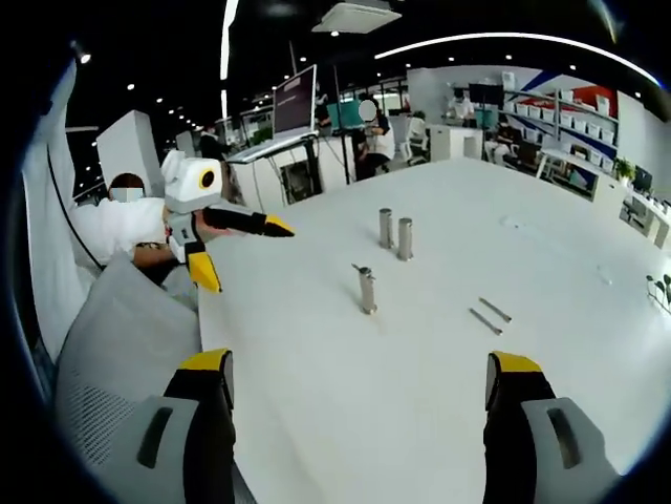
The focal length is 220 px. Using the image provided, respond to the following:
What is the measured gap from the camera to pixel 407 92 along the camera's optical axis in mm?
4390

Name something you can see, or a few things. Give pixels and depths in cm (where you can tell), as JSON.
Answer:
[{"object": "pins", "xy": [367, 291], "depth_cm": 24.3}, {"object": "grey mesh chair", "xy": [116, 356]}]

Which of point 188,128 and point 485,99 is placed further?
point 188,128

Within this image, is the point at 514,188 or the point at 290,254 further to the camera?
the point at 514,188

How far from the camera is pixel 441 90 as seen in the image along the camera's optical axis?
3.918 m

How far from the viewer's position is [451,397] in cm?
16.1

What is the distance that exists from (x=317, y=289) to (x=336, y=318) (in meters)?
0.063

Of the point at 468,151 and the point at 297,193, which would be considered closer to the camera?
the point at 297,193

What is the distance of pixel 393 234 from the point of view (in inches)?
15.93

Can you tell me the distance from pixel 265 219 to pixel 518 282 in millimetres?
382

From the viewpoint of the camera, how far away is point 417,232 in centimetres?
40.2

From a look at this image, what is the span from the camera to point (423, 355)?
206 millimetres

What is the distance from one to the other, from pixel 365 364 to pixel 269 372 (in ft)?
0.344

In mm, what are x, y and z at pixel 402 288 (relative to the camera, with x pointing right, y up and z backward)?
(71, -43, -291)

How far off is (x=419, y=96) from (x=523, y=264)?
5810 millimetres

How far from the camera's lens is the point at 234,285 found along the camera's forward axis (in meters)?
0.344

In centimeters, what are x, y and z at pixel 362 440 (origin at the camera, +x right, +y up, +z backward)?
(1.1, -15.8, -14.2)

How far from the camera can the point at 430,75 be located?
3873 mm
